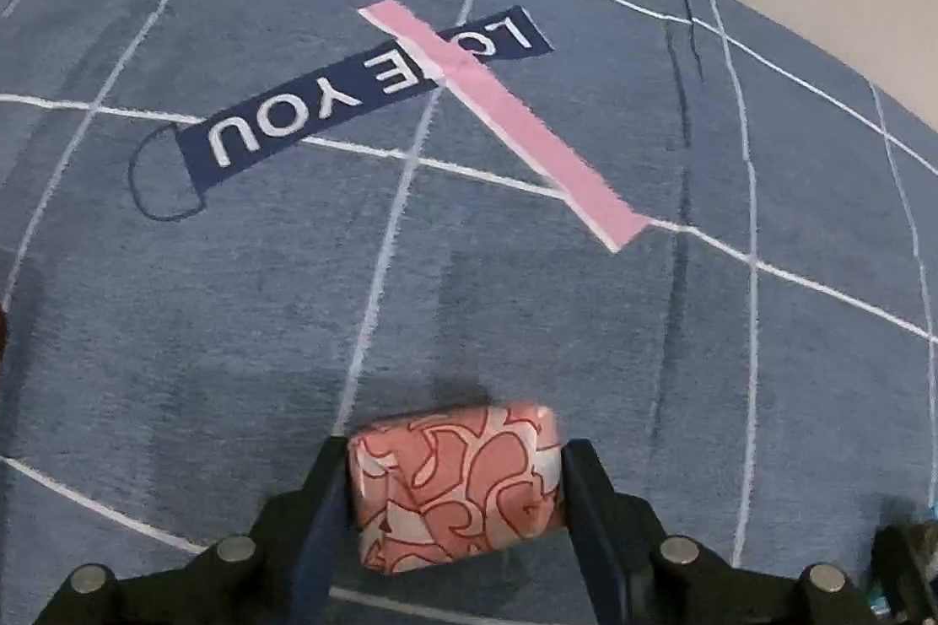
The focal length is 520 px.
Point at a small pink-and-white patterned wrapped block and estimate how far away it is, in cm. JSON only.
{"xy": [458, 488], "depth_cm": 10.4}
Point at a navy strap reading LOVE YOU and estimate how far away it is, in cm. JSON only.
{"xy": [374, 92], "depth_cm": 16.4}
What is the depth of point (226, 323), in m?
0.134
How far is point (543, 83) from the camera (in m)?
0.175
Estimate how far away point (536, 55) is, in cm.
18.0
